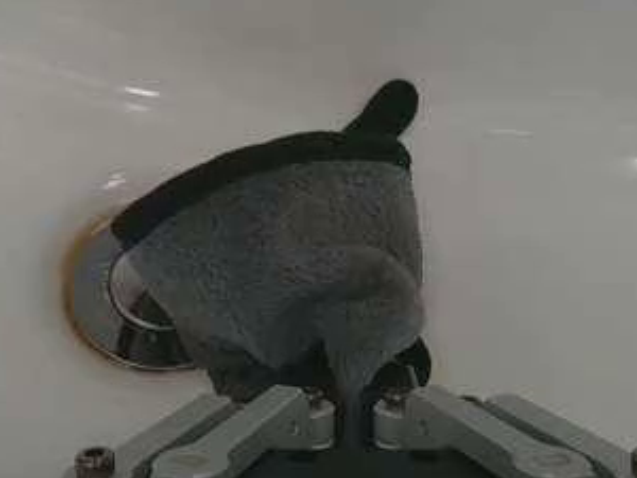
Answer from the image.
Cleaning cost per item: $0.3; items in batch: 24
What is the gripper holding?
A grey cloth with dark edging
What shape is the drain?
The drain is round.
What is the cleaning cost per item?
The cleaning cost is $0.3 per item.
From the camera, how far is the spot at pixel (153, 321)? No need to be exact.
25 cm
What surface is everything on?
A glossy white basin
Estimate how far from the lens the spot at pixel (37, 88) is. No need to be exact.
26 cm
What's the range from the camera to the brass-ringed drain @ (105, 304)? No need to be exact.
25 cm
Need depth of the spot at pixel (3, 404) from the camera. No need to be exact.
23 cm
